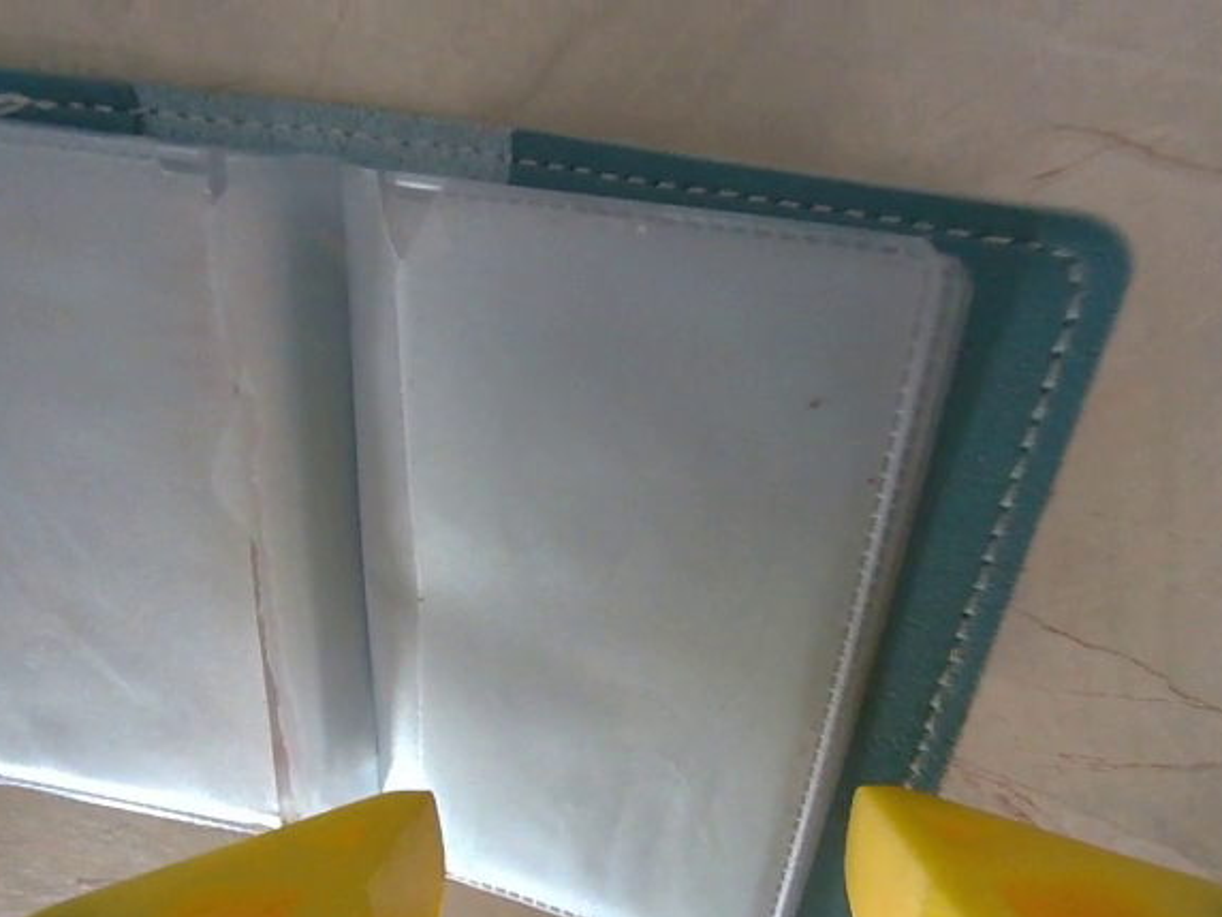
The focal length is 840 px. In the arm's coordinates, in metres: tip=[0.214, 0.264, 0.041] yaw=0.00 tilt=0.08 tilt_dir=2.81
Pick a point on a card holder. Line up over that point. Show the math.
Card holder: at (661, 492)
Where the gripper would land: (654, 702)
Error right in the image ≈ 0.001 m
Error up in the image ≈ 0.032 m
Image right, in the arm's axes = (cos(yaw), sin(yaw)) = (cos(0.00), sin(0.00)) = (1.000, 0.000)
Image up, in the arm's axes = (-sin(yaw), cos(yaw)) = (0.000, 1.000)
Move = error right * image right + error up * image up = 0.001 * (1.000, 0.000) + 0.032 * (0.000, 1.000) = (0.001, 0.032) m
Goal = tip + move = (0.214, 0.264) + (0.001, 0.032) = (0.215, 0.296) m
Distance to move = sqrt(0.001^2 + 0.032^2) = 0.032 m
Lined up before moving (within 0.02 m)? 0.032 >= 0.02, so no
